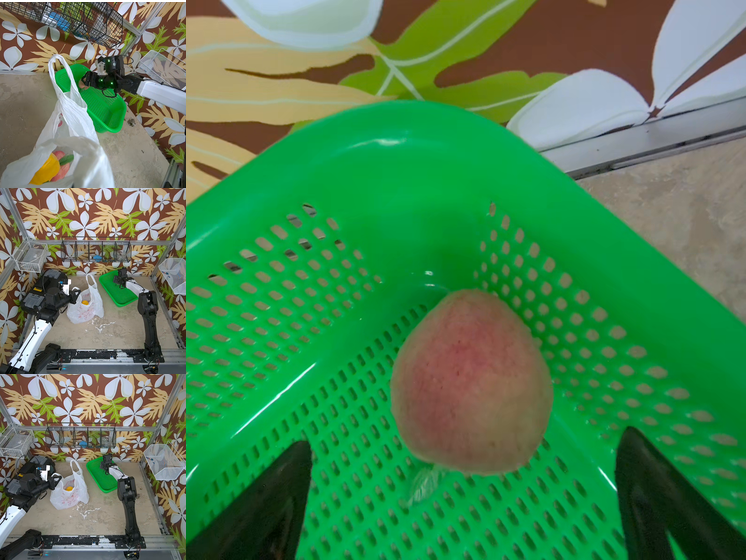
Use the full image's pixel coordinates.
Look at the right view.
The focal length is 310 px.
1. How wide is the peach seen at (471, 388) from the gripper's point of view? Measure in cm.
I'd put it at 6.2 cm.
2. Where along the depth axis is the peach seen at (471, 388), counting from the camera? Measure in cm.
Roughly 10.8 cm.
